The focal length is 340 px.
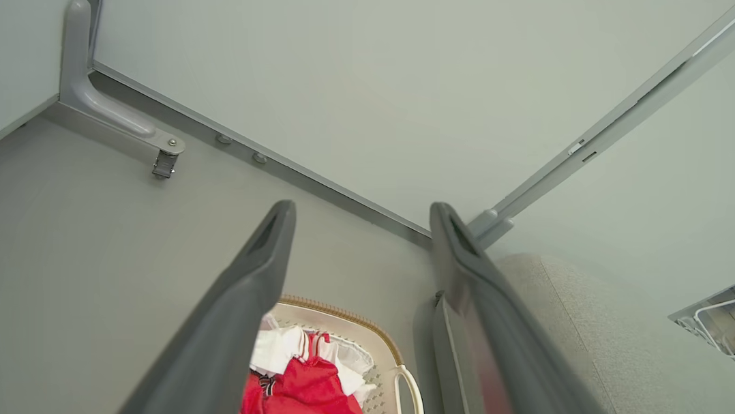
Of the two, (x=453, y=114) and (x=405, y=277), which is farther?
(x=405, y=277)

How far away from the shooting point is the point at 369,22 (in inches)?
22.42

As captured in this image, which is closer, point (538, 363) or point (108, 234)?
point (538, 363)

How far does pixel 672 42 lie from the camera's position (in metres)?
0.607

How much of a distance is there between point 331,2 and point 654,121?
28.64 inches

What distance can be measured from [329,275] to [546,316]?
1.338 ft

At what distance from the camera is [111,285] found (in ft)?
1.522

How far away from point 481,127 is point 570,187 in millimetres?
312

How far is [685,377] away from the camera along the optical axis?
554 mm

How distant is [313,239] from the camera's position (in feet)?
2.497

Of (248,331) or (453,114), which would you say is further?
(453,114)

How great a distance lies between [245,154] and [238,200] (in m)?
0.158

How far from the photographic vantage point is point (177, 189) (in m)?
0.627

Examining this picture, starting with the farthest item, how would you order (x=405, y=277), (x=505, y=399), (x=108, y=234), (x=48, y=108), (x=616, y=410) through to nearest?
(x=405, y=277) → (x=48, y=108) → (x=108, y=234) → (x=616, y=410) → (x=505, y=399)

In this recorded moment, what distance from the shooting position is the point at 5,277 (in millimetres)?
391

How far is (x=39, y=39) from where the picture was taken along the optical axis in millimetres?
395

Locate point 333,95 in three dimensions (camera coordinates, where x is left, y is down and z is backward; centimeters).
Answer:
(6.7, -22.5, -65.8)

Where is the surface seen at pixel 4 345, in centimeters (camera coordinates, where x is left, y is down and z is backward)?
(42.8, 16.5, -35.5)

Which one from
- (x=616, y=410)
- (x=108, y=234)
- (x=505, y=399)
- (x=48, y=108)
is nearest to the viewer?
(x=505, y=399)

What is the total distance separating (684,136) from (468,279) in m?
0.975

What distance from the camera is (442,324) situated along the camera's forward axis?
0.694 meters

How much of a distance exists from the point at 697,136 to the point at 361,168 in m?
0.767

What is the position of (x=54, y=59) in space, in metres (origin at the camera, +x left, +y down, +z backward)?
(0.465, -0.219, -0.447)
